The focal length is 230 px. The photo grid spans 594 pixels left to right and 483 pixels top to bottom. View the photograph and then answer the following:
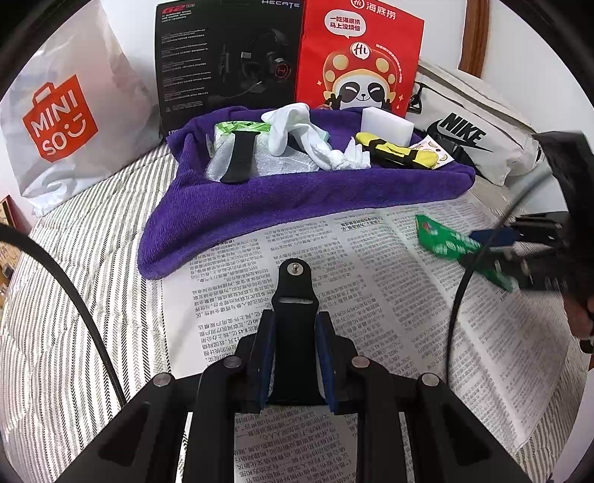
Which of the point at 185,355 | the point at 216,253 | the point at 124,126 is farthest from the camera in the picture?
the point at 124,126

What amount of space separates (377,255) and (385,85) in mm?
349

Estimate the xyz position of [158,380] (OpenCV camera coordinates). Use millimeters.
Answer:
(-47, 46, 58)

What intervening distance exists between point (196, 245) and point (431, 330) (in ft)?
0.555

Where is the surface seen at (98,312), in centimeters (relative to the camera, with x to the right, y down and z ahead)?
(-13.9, 4.6, 11.2)

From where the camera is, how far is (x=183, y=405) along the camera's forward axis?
0.184 ft

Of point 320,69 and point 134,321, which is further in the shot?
point 320,69

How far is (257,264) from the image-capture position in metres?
0.152

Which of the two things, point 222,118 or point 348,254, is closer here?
point 348,254

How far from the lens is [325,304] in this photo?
0.135 m

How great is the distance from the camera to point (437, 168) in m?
0.267

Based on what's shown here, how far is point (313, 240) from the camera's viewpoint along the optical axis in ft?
0.562

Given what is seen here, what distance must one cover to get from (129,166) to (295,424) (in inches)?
13.59

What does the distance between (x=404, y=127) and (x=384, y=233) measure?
0.690 feet

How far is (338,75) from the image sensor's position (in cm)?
30.3

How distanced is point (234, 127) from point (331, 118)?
0.549 feet

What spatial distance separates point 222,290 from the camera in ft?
0.443

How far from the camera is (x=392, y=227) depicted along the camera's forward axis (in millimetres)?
192

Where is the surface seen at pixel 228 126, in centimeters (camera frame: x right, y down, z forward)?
(-8.3, -14.5, 25.4)

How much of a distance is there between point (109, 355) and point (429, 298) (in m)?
0.217

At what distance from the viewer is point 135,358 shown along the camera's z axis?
0.097 metres

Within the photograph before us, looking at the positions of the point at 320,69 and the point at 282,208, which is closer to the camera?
the point at 282,208

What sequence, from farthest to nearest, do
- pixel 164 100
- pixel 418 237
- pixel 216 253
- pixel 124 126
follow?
pixel 164 100
pixel 124 126
pixel 418 237
pixel 216 253
